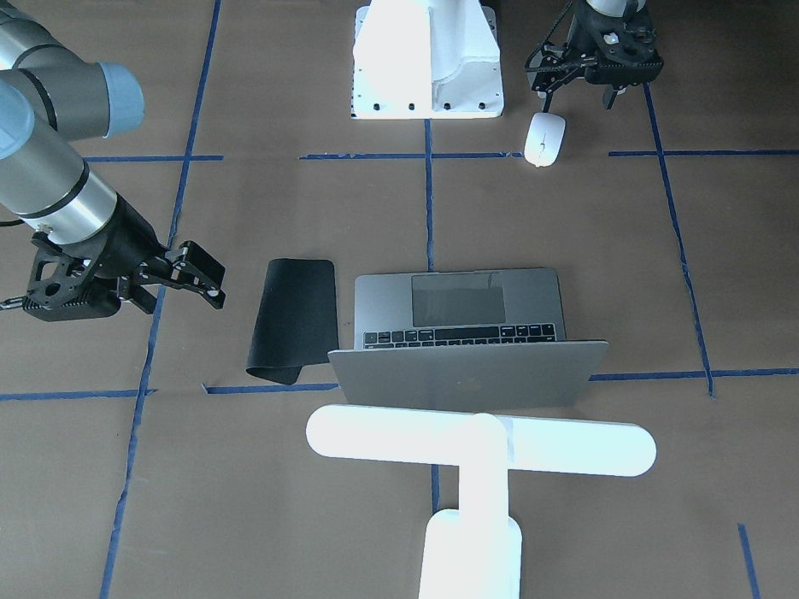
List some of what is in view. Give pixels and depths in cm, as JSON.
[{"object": "white computer mouse", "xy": [546, 132], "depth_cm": 100.1}, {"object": "white desk lamp", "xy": [472, 557], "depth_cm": 42.1}]
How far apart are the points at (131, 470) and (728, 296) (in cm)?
88.8
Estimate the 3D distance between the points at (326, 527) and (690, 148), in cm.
84.2
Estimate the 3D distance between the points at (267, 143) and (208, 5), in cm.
36.0
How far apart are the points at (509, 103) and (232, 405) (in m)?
0.677
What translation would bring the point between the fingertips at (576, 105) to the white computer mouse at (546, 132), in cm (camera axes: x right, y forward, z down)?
-2.0, 17.6, -1.7
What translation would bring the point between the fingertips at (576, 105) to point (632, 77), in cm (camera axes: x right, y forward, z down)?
3.3, -17.0, 2.8
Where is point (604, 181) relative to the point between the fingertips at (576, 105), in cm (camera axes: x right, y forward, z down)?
7.6, 16.4, 7.0
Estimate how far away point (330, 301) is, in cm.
87.9
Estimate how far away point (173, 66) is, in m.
1.059
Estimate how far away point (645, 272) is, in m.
0.924
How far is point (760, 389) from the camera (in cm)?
85.2
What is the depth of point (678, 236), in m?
0.957
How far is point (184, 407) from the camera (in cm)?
80.7
